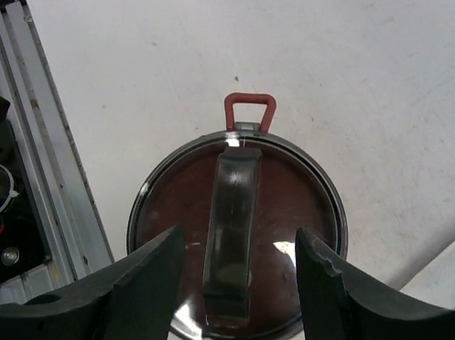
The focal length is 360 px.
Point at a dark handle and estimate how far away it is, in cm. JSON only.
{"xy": [226, 274], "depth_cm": 18.9}
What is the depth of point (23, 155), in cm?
42.6
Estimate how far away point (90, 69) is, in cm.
45.2
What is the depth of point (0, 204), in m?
0.382
